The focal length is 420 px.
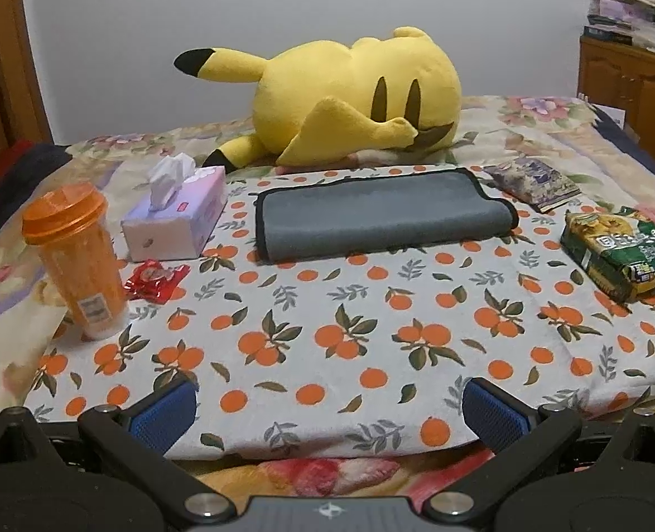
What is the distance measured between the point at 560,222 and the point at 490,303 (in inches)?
8.77

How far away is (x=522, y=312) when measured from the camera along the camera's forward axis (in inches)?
13.73

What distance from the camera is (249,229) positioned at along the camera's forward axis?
1.662 feet

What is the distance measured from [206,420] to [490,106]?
1.028m

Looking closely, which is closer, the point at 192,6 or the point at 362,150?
the point at 362,150

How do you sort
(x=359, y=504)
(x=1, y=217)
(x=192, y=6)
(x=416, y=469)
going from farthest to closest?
(x=192, y=6) → (x=1, y=217) → (x=416, y=469) → (x=359, y=504)

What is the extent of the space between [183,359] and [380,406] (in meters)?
0.166

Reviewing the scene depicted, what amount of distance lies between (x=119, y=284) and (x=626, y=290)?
0.492 metres

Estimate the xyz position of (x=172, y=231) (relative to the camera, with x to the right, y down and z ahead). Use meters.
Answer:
(-0.172, -0.040, 0.440)

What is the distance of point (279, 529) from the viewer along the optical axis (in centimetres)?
5.2

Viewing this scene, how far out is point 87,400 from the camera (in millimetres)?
290

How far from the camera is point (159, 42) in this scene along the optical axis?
1.485 meters

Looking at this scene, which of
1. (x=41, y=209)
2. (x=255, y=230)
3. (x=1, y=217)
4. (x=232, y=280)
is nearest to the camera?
(x=41, y=209)

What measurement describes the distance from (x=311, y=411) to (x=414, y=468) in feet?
0.267

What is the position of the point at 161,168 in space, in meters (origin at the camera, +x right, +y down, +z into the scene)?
(-0.181, -0.108, 0.421)

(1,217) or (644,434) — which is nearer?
(644,434)

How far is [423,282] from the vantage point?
0.396 metres

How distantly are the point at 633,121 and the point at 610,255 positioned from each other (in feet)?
4.921

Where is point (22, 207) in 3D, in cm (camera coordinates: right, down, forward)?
(-56.7, -11.7, 61.4)

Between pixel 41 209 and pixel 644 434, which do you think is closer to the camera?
pixel 644 434

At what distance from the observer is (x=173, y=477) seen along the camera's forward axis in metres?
0.065

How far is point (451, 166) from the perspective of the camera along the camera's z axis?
2.087 feet

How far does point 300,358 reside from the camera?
324 mm
